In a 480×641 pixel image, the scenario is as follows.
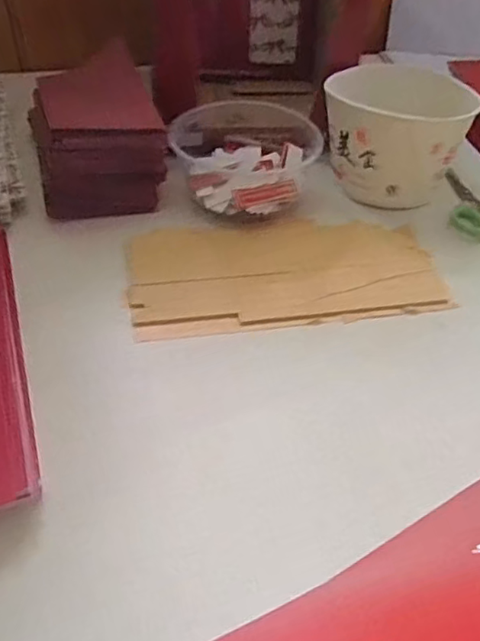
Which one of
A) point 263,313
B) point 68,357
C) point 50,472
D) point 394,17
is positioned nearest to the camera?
point 50,472

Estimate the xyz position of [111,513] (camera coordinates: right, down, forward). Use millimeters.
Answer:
(-74, 111, 338)

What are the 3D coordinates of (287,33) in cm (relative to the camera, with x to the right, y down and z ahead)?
(5.8, -34.8, 74.5)

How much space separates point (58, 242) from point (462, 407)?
1.157 ft

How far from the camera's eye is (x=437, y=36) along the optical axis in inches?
34.67

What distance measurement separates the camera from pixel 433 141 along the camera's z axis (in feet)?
1.74

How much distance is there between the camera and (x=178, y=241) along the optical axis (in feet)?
1.71

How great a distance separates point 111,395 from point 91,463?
0.06 metres

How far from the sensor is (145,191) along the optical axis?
0.55 m

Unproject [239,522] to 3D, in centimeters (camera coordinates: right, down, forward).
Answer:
(0.0, 11.8, 33.8)

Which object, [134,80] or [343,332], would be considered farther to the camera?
[134,80]

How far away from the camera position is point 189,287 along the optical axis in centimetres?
48.2

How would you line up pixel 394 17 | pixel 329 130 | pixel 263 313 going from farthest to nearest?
pixel 394 17 → pixel 329 130 → pixel 263 313

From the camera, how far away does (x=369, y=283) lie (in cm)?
49.2

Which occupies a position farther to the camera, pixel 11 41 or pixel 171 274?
pixel 11 41

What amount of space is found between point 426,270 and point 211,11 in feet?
1.58

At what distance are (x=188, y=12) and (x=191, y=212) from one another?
368mm

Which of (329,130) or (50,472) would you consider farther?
(329,130)

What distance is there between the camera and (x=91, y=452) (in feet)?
1.21

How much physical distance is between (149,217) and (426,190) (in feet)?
0.85

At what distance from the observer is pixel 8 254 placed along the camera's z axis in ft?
1.59

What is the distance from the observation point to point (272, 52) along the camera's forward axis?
753 millimetres

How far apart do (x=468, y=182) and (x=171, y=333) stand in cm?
35.6
